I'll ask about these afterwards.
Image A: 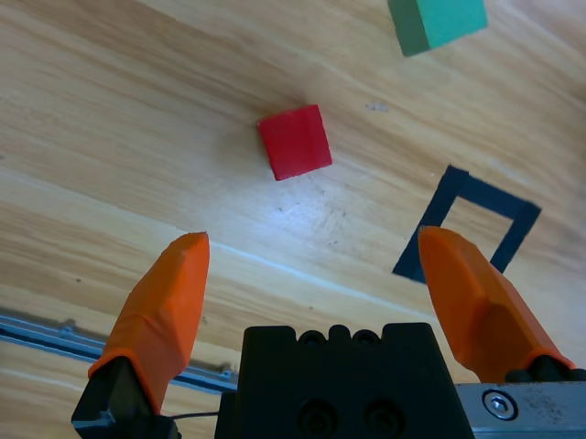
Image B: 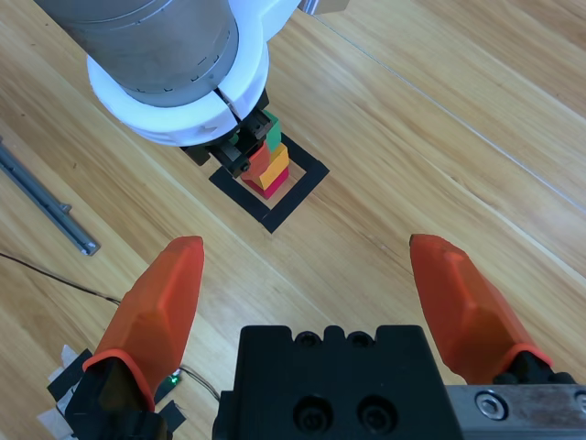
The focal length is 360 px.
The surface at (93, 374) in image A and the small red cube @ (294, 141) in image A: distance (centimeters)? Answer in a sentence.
Measured point to point, the surface at (93, 374) in image A and the small red cube @ (294, 141) in image A are 18.1cm apart.
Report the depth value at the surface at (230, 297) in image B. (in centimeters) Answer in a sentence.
The surface at (230, 297) in image B sits 39.6cm from the camera.
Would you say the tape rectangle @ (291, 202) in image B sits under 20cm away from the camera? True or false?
false
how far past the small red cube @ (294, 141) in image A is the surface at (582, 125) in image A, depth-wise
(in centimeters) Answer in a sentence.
With the small red cube @ (294, 141) in image A set to zero depth, the surface at (582, 125) in image A sits at 6.3cm.
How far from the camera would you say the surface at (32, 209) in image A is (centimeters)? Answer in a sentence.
The camera's distance to the surface at (32, 209) in image A comes out to 26.3cm.
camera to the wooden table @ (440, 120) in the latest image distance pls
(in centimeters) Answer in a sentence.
The distance between the lens and the wooden table @ (440, 120) in the latest image is 43.6cm.
